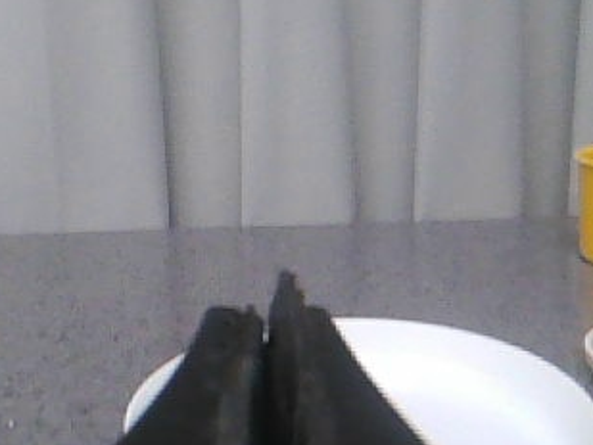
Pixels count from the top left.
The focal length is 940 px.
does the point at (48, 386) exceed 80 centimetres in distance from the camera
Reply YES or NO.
NO
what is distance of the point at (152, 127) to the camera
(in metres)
Depth: 0.716 metres.
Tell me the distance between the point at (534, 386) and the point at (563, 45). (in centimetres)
Around 38.6 centimetres.
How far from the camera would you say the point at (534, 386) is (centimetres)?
Roughly 41.4 centimetres from the viewpoint.
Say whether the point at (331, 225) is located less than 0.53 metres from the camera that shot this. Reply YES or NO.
NO
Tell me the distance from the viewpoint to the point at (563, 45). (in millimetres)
The depth is 723 millimetres.
